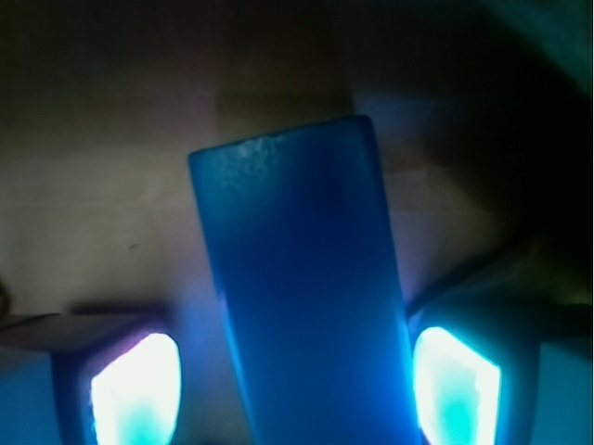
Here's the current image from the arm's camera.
(1) I'd like the distance from the camera to the surface at column 94, row 90. Don't use digits.
Solution: Three inches
(2) Distance from the surface at column 137, row 150 to the surface at column 103, row 252? Don't use digits.
Solution: One inch
(3) From the camera's point of view, is the surface at column 332, row 83 more than 6 inches away? (yes/no)
Solution: No
(4) What distance is the surface at column 103, row 252 from the camera at? Don't use digits.
Solution: Three inches
(5) I'd like the distance from the camera to the surface at column 137, row 150. Don't use digits.
Solution: Three inches
(6) If I'm looking through this camera, how far away is the surface at column 458, row 126? Don't use digits.
Solution: Three inches
(7) What is the Euclidean distance between the surface at column 332, row 83 and the surface at column 94, row 90? Don't use digits.
Solution: Two inches
